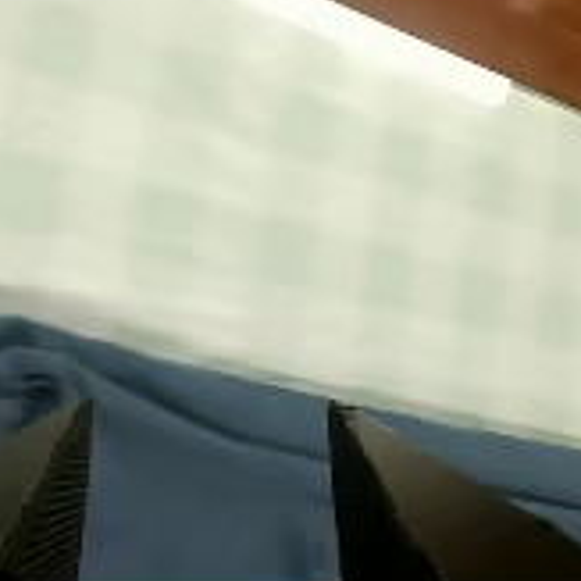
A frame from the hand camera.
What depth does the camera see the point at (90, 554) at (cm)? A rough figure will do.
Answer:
Roughly 41 cm.
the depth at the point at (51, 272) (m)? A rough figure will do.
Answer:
It's about 0.41 m away.
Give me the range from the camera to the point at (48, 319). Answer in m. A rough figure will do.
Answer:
Estimated at 0.41 m.
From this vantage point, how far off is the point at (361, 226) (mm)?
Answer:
About 518 mm from the camera.
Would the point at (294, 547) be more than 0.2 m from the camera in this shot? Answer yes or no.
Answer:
Yes.
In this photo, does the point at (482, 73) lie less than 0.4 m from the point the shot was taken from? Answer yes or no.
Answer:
No.
